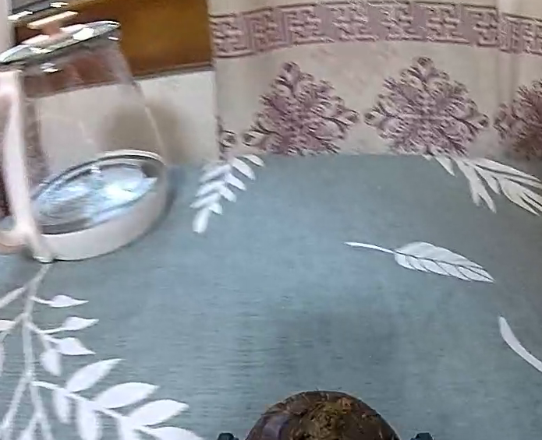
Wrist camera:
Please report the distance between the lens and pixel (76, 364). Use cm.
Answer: 27.9
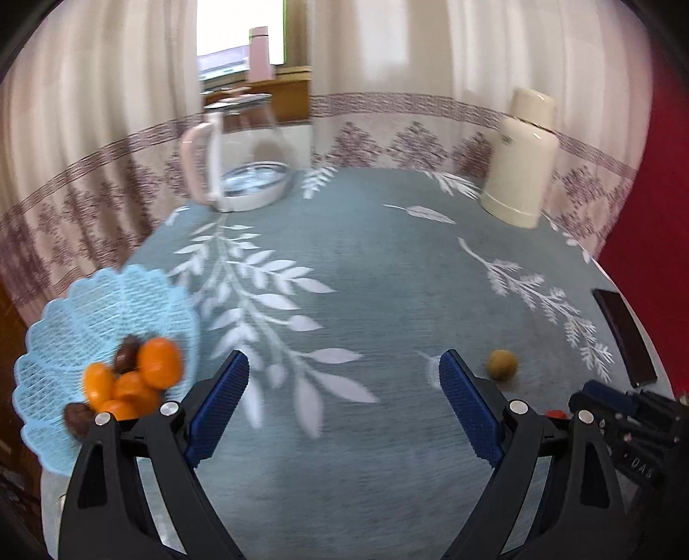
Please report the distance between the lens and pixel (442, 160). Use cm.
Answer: 55.2
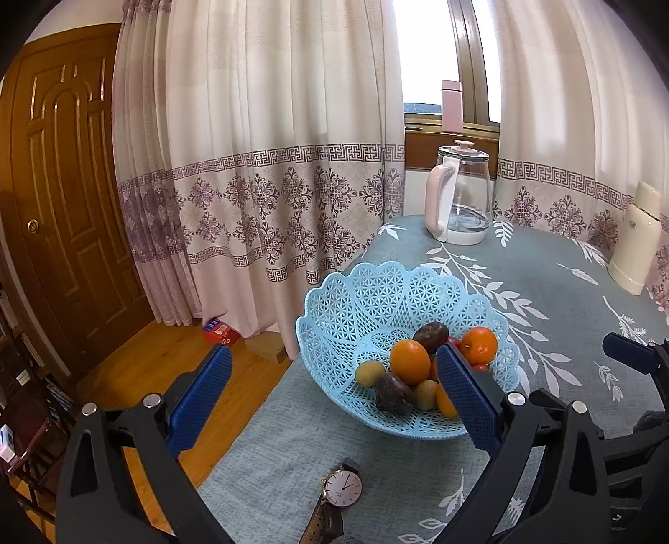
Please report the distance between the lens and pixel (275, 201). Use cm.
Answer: 77.7
